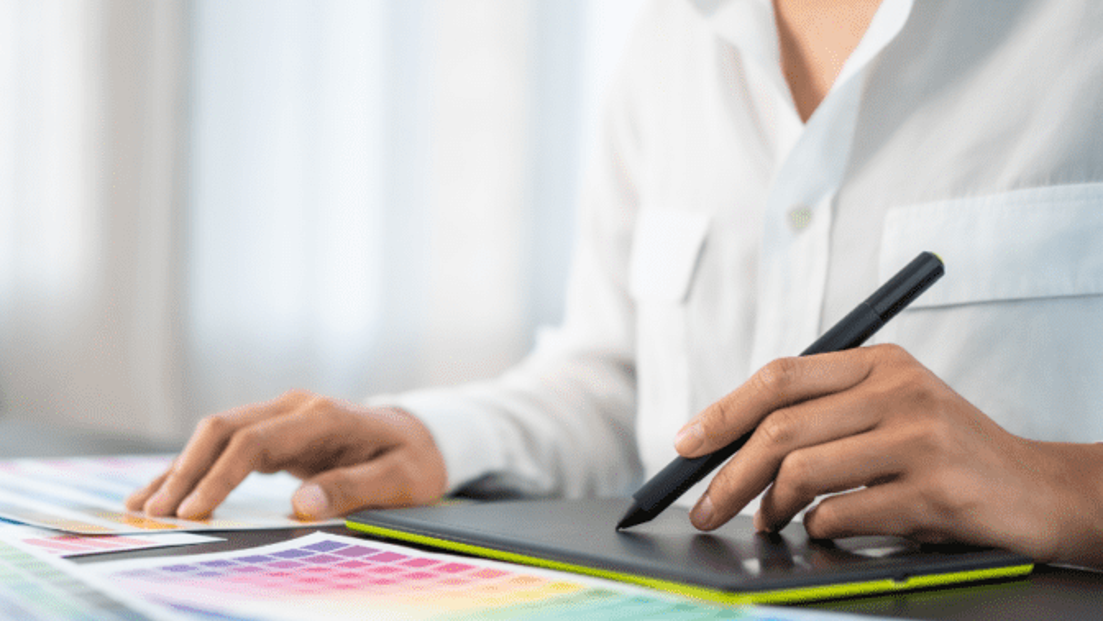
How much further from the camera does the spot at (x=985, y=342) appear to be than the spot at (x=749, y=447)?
196 mm
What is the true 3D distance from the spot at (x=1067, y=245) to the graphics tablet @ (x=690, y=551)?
330 mm
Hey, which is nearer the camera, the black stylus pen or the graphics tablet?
the graphics tablet
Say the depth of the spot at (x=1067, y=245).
721 mm
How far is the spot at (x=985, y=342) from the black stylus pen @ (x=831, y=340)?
202 mm
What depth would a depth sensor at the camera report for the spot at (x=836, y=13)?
864 mm
